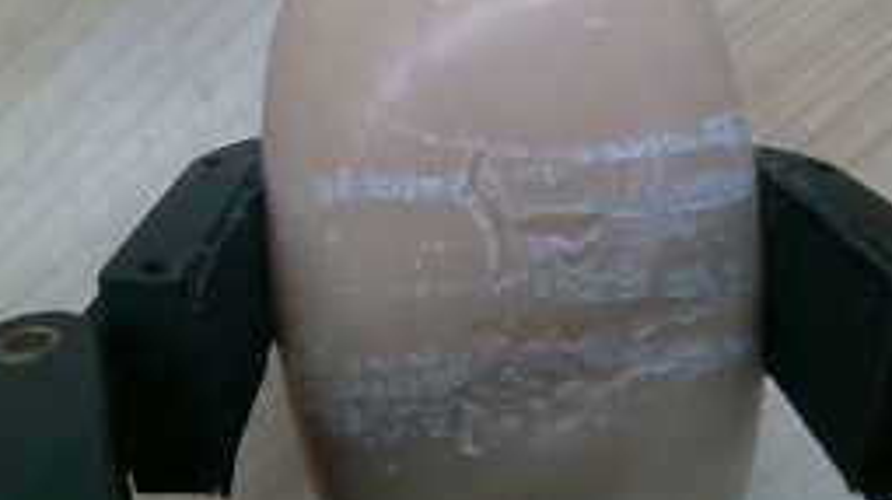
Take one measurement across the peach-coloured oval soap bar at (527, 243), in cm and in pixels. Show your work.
Real size ≈ 4.9 cm
Edge pixels: (270, 259), (755, 229)
Size in pixels = √((755 − 270)² + (259 − 229)²) = 486 px
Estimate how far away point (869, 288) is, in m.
0.07
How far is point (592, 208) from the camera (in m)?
0.07
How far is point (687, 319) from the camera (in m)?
0.07
